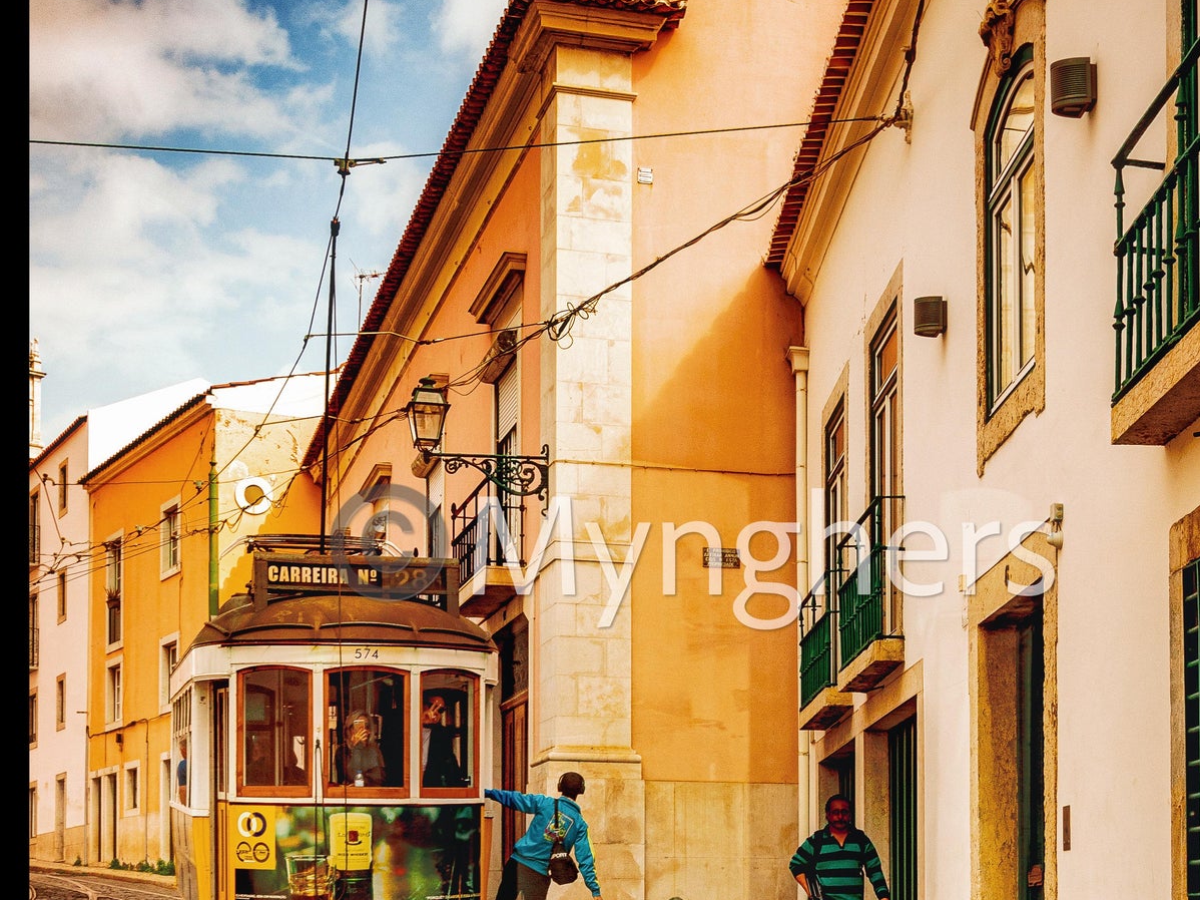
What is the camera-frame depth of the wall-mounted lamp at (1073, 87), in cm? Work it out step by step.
Edge pixels: (1073, 57), (1073, 118)
Real size parallel to the image plane ≈ 25.9 cm
Apparent size = 118 - 57 = 61 px
Focal length ≈ 2010 px
Depth = focal length * real size / apparent size = 2010 * 25.9 / 61 = 853.4 cm
